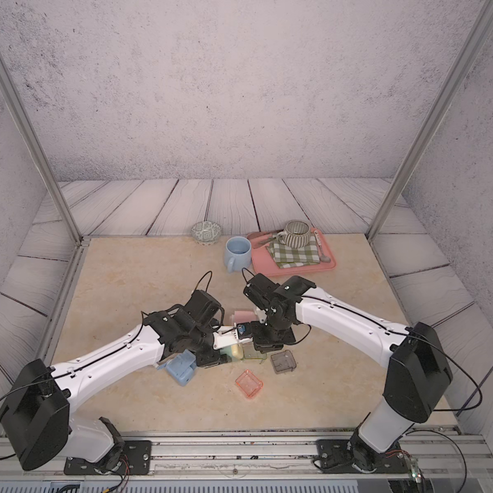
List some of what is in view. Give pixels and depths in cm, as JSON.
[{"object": "metal spoon", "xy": [324, 259], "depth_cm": 114.4}, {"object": "green checkered cloth", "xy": [284, 256], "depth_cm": 114.7}, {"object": "red transparent tray", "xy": [247, 381], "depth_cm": 87.0}]
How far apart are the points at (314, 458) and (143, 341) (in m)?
0.548
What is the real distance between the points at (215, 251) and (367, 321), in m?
0.723
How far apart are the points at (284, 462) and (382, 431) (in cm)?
27.0
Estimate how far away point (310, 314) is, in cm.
56.7
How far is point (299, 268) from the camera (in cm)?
113.2
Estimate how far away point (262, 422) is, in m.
0.810
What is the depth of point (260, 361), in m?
0.798
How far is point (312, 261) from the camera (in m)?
1.135
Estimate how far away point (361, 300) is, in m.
1.050
